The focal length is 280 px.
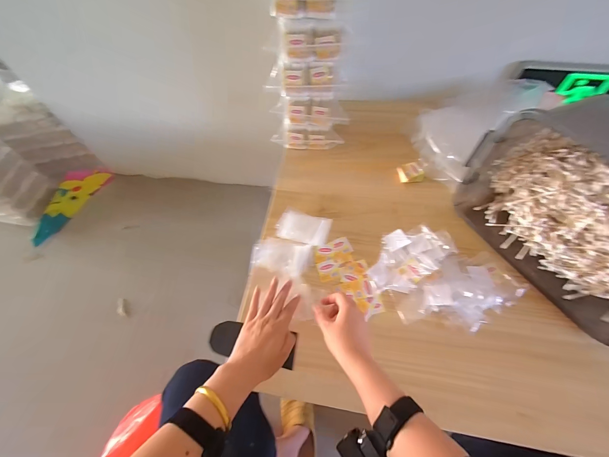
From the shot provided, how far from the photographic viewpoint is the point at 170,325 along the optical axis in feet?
4.329

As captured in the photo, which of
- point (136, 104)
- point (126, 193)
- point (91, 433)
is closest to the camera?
point (91, 433)

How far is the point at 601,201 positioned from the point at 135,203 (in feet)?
5.527

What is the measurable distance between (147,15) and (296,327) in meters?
1.434

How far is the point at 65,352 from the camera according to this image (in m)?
0.929

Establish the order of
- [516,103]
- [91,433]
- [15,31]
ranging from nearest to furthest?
[516,103] → [15,31] → [91,433]

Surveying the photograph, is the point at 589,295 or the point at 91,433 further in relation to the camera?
the point at 91,433

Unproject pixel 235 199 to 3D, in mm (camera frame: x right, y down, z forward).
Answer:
(-423, -177, 1685)

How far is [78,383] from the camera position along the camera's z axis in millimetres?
988

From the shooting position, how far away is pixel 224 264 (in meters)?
1.631

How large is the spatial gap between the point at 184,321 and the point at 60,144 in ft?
3.455

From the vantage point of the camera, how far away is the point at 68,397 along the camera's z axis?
966mm

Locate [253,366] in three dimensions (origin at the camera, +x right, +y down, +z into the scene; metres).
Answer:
(-0.077, 0.206, 0.410)

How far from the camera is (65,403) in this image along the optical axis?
3.159 feet

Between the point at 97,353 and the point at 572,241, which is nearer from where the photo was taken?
the point at 572,241

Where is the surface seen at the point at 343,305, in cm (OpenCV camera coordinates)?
(6.3, 12.4, 44.7)

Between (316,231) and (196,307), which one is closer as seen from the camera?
(316,231)

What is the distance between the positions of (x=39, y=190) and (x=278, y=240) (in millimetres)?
1388

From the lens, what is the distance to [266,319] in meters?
0.454

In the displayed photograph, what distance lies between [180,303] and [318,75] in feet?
4.204

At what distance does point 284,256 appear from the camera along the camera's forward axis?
58.4 cm

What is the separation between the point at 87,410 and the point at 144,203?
912 millimetres

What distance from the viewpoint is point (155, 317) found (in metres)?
1.247
